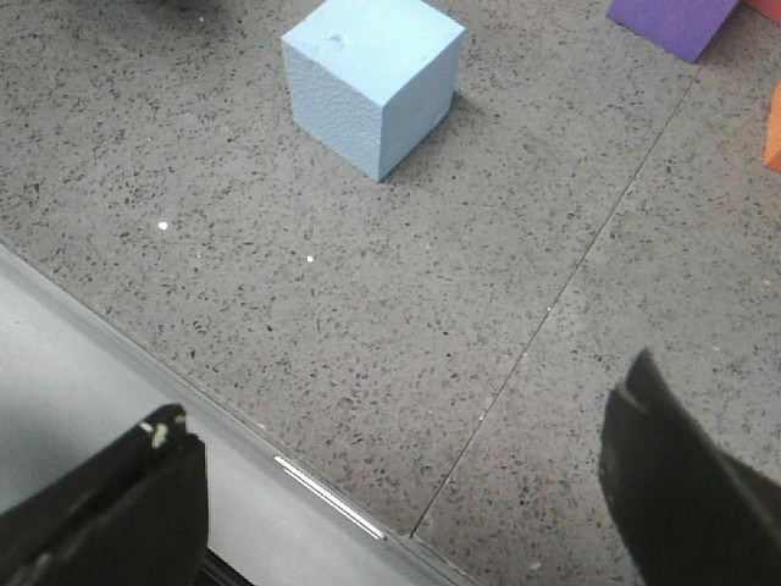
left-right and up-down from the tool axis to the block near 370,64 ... Left 1.2 cm / up 6.6 cm.
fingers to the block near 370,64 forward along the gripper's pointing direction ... 18.3 cm.
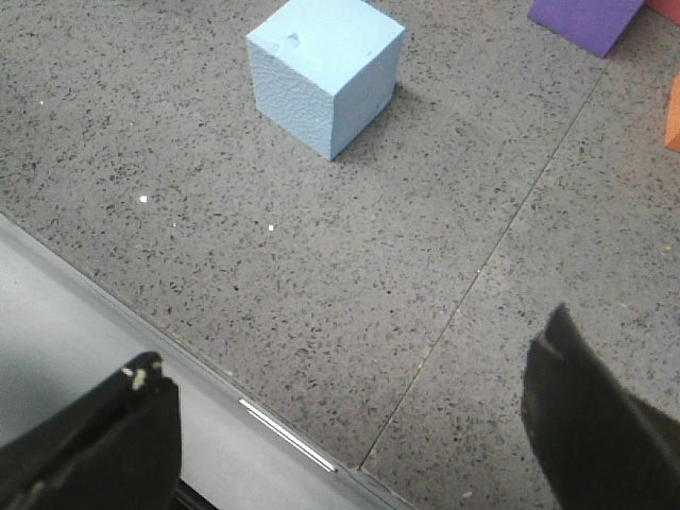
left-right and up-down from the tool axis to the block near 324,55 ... Left 1.1 cm / up 6.6 cm.
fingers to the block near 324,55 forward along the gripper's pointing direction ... 18.5 cm.
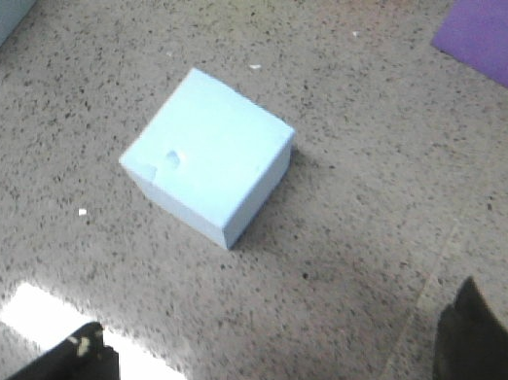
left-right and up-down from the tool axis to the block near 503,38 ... Right 13.1 cm / up 7.2 cm.
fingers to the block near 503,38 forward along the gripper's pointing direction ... 19.5 cm.
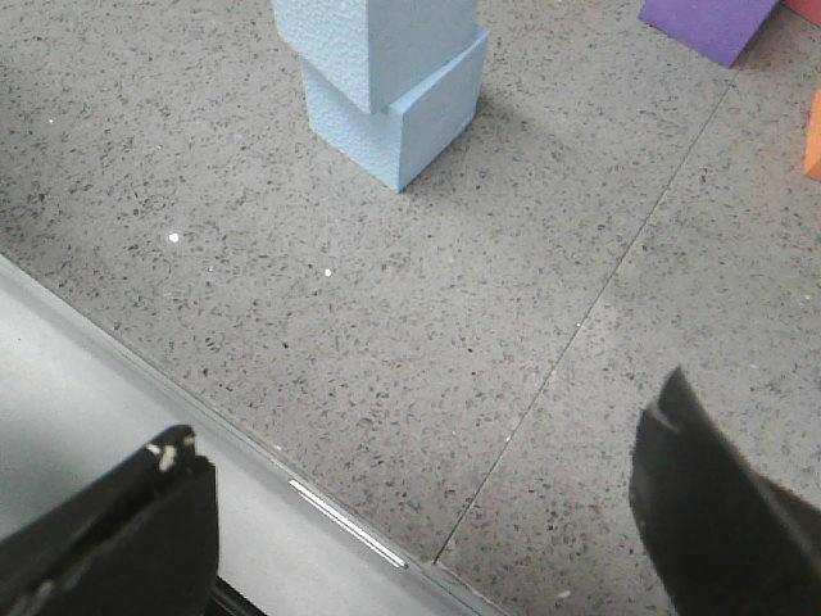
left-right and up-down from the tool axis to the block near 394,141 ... Left 1.0 cm / up 3.6 cm.
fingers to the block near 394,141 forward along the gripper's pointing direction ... 18.5 cm.
